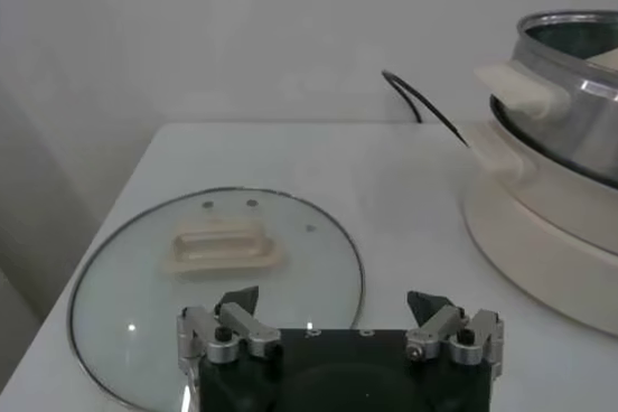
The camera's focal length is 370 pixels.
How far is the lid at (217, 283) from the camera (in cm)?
35.6
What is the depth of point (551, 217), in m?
0.324
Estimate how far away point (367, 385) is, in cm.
12.9
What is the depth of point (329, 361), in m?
0.142
